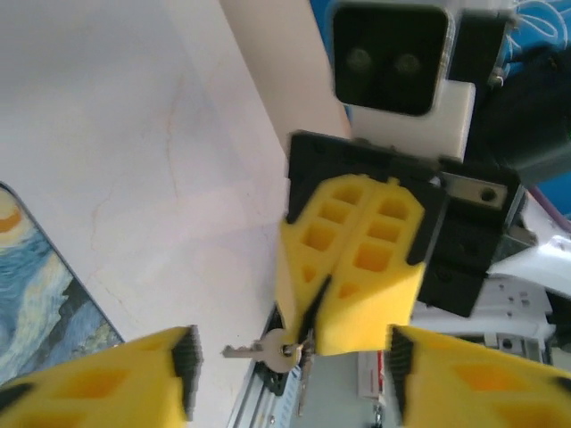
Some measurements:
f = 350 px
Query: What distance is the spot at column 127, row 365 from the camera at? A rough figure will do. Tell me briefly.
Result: About 7 centimeters from the camera.
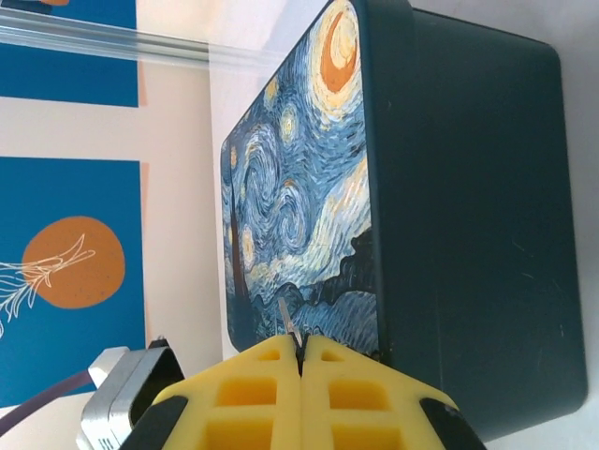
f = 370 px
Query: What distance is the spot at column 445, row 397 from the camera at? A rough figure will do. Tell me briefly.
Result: About 6 centimeters from the camera.
